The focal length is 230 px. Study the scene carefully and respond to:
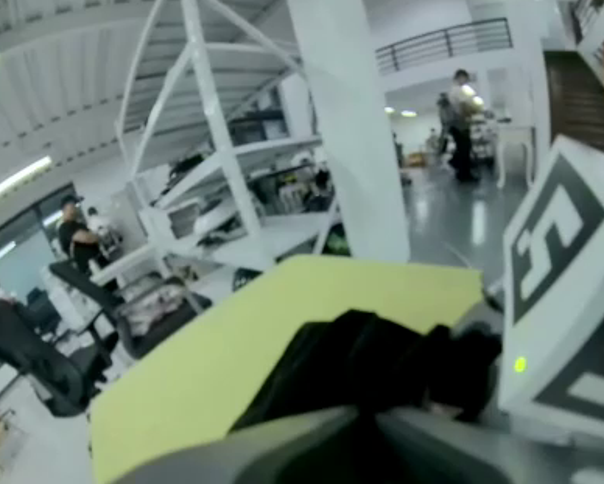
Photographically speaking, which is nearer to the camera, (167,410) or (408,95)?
(167,410)

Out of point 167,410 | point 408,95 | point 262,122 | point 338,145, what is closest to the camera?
point 167,410

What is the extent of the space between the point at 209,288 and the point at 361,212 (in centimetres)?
183.4

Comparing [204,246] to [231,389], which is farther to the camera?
[204,246]

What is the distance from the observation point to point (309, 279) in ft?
1.682

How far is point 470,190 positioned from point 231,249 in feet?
8.789

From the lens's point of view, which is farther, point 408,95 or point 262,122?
point 262,122

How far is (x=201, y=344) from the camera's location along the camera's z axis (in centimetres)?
41.2

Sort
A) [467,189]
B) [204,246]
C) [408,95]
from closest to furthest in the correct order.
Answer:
[204,246]
[467,189]
[408,95]

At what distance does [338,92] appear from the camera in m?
0.900

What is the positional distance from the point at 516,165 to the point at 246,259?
3755 mm

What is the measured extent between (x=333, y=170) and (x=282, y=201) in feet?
10.909

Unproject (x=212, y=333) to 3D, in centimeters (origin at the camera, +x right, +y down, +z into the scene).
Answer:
(-17.9, 16.9, 43.3)

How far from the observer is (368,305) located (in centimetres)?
35.6

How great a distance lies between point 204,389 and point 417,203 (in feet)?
8.575

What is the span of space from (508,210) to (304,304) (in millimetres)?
2073

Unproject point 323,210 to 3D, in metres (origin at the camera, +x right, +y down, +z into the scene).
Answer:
(0.139, -0.215, 1.627)

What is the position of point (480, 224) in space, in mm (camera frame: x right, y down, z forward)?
(1312, -187, 1454)

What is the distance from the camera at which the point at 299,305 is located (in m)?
0.426

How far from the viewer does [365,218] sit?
1.052 metres

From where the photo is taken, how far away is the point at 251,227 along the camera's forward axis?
2.895 ft

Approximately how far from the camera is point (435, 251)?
1310 millimetres

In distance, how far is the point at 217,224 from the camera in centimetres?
137.5
